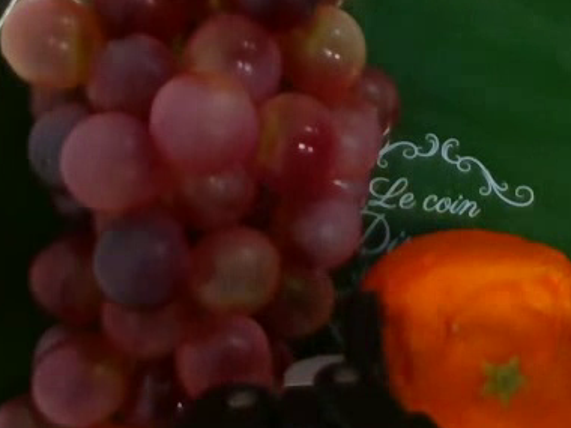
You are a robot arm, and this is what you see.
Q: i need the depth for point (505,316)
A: 184 millimeters
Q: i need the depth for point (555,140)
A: 226 millimeters
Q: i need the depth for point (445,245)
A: 199 millimeters
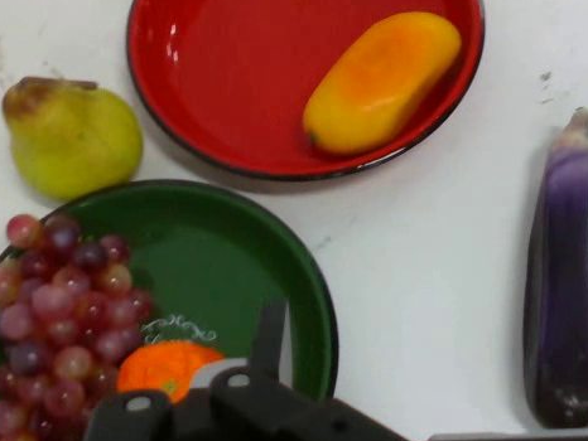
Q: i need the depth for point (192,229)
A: 479 millimeters
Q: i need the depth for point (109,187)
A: 483 millimeters
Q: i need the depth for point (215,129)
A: 518 millimeters
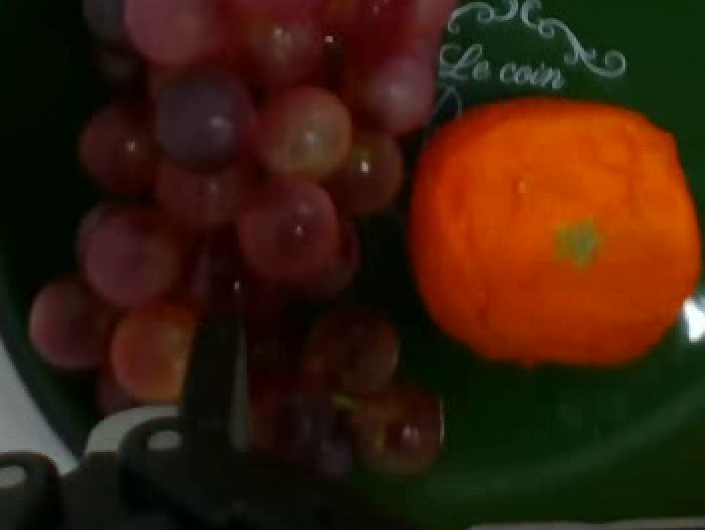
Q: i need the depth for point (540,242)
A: 231 millimeters
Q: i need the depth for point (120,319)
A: 248 millimeters
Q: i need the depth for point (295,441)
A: 250 millimeters
